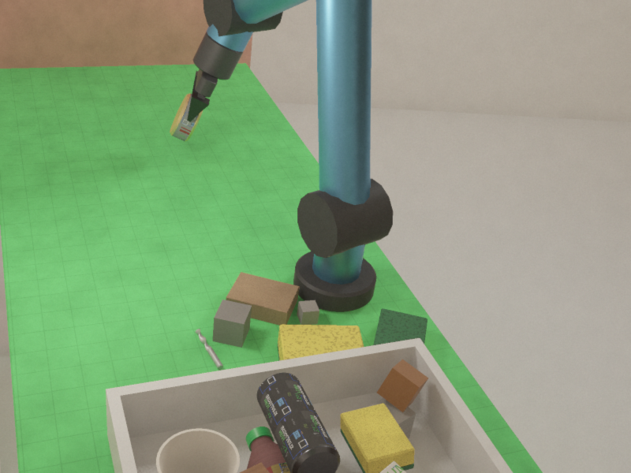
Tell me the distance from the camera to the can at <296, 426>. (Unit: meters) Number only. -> 0.831
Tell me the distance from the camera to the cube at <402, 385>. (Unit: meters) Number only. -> 0.948
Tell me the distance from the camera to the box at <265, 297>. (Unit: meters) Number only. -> 1.142
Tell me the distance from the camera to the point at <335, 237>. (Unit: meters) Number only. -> 1.096
